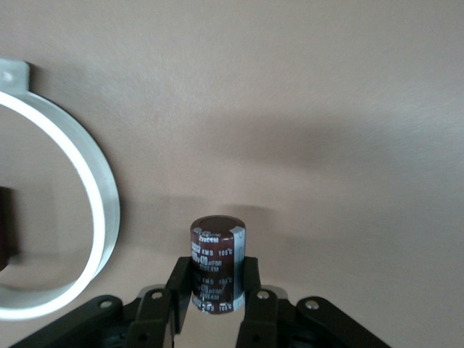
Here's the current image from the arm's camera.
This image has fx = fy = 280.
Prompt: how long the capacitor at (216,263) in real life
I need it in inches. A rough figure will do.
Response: ~2 inches

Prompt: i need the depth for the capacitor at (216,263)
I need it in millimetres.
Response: ~142 millimetres

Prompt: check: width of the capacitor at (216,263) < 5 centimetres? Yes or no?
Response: yes

